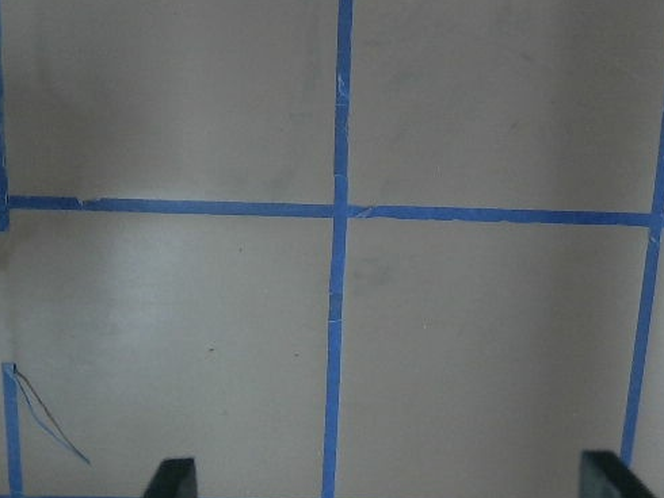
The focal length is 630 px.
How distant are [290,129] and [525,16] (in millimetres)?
184

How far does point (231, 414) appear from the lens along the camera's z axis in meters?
0.495

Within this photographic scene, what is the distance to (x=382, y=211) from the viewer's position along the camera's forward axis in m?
0.467

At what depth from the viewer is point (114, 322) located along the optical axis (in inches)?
18.83

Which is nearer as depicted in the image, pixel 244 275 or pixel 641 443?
pixel 244 275

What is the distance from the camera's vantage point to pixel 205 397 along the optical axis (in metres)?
0.491

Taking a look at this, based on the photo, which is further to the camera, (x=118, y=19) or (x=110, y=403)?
(x=110, y=403)

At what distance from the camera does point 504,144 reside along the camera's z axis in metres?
0.459

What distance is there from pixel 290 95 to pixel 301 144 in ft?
0.115

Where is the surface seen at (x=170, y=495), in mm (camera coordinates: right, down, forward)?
(-32, 49, 127)

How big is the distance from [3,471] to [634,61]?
0.571m

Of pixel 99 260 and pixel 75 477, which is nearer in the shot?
pixel 99 260

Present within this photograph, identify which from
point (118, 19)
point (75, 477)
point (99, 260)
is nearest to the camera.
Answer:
point (118, 19)

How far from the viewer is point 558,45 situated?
446 millimetres

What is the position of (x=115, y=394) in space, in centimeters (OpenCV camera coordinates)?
(-16.7, 11.2, 48.9)

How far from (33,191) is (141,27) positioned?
0.142 m

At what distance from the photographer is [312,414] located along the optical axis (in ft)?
1.627

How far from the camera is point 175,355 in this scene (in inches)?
19.07

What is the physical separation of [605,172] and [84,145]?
1.246ft

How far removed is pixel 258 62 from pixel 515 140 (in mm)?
194

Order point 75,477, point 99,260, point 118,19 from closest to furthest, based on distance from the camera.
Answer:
point 118,19 → point 99,260 → point 75,477

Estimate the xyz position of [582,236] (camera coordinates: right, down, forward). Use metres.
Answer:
(0.188, -0.010, 0.473)

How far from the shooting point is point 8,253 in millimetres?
466
